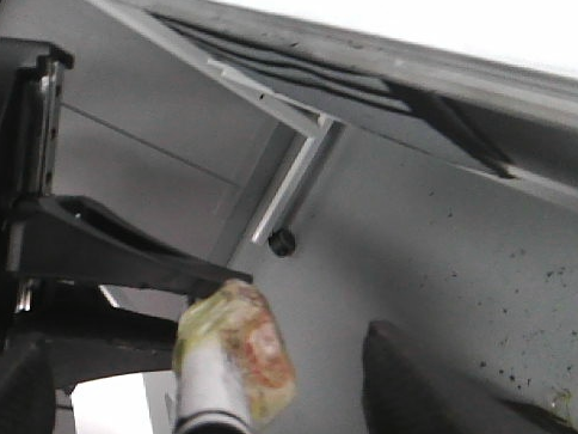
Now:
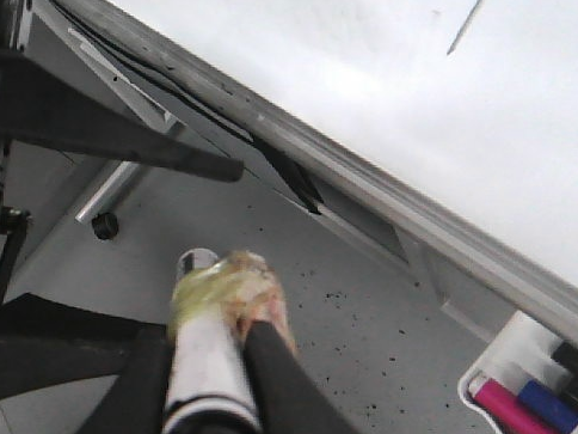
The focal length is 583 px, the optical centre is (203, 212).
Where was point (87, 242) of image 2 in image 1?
[267, 262]
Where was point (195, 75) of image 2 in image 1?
[319, 42]
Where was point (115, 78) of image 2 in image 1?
[261, 95]
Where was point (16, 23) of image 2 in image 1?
moved
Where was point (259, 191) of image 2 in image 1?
[439, 175]
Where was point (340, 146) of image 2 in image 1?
[500, 63]
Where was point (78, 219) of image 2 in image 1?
[253, 241]
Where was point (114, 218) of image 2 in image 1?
[289, 233]
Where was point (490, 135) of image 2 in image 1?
out of view
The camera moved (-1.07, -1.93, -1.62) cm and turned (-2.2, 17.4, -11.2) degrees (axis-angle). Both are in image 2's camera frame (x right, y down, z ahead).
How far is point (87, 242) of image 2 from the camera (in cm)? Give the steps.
In image 1: (267, 262)
Lens distortion: small
With the camera's turn undone = (267, 262) rotated by (2.2, -17.4, 11.2) degrees = (80, 234)
Disparity in y = 234 - 242 = -8 px, too small to triangulate
Depth: about 145.0 cm
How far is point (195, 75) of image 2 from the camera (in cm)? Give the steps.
In image 1: (319, 42)
Lens distortion: small
With the camera's turn undone = (319, 42) rotated by (2.2, -17.4, 11.2) degrees = (174, 30)
Disparity in y = 30 - 75 = -45 px
Pixels from centre = 30 - 212 = -182 px
Depth = (focal length * move down - pixels from centre * move ahead) / disparity = (583 * (-1.93) - (-182) * (-1.62)) / (-45) = (-1125.19 - 294.84) / (-45) = -1420.03 / (-45) = 31.6 cm
